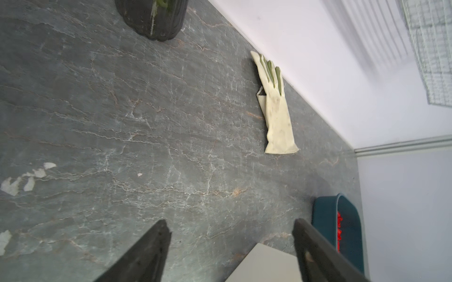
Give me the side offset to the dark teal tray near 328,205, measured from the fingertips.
Something like 0.260 meters right.
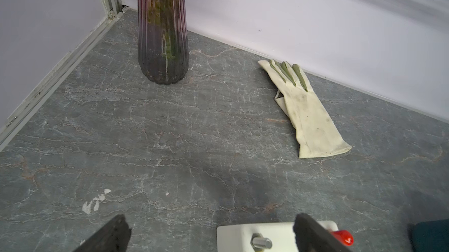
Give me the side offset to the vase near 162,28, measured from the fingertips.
Something like 0.074 meters left.
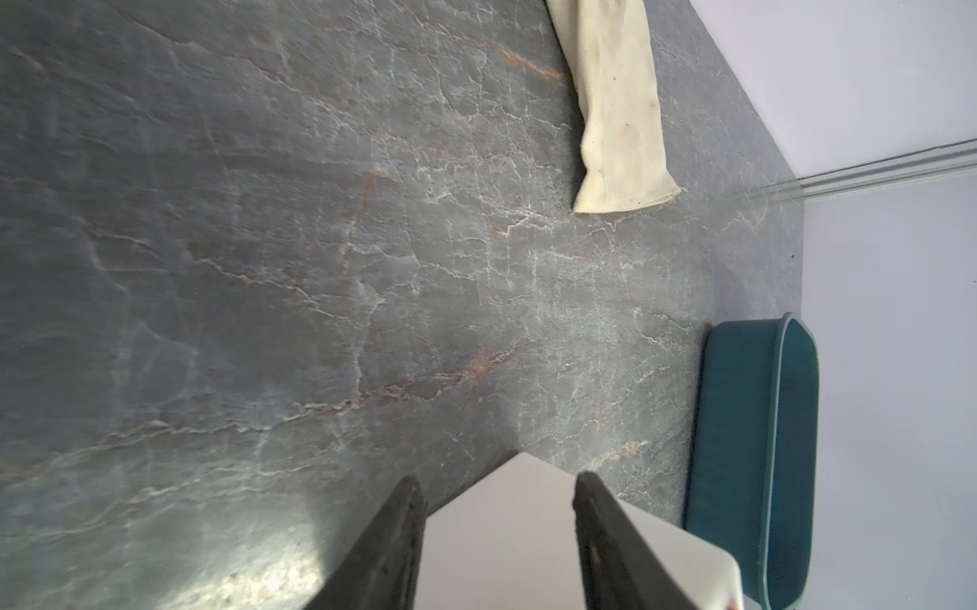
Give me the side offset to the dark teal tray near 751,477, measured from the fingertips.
Something like 0.212 meters right.
